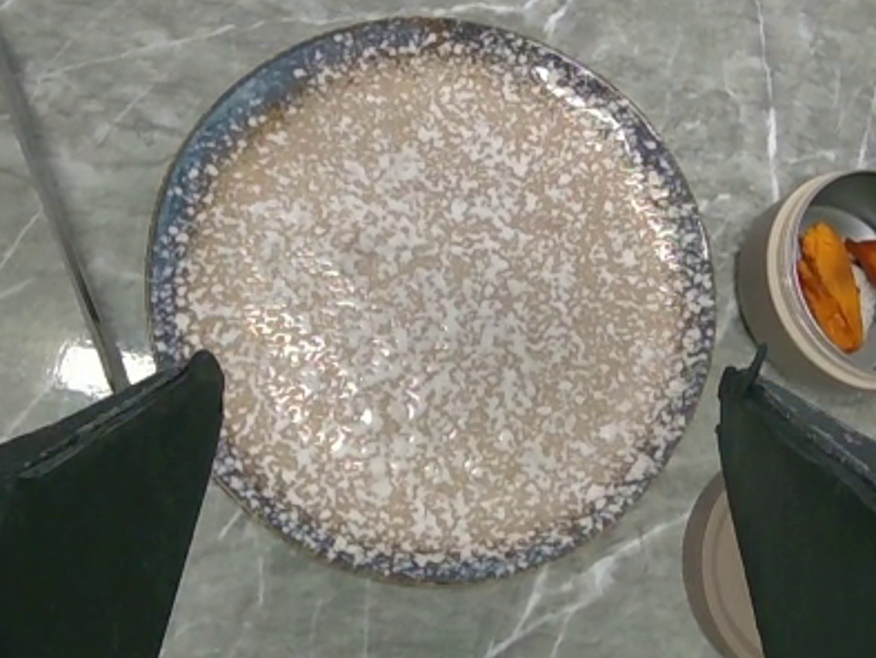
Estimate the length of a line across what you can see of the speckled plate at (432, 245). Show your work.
Actual size ≈ 26.9 cm
Edge pixels: (308, 43), (562, 552)
Apparent size = √((562 - 308)² + (552 - 43)²) = 569 px
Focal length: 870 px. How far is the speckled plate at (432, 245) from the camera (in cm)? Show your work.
Distance = focal length · actual size / apparent size = 870 · 26.9 / 569 = 41.1 cm
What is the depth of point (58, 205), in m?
0.388
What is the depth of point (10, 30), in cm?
40.6
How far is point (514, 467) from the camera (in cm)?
41.2
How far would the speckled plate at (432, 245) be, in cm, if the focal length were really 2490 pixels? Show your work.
Distance = focal length · actual size / apparent size = 2490 · 26.9 / 569 = 117.7 cm
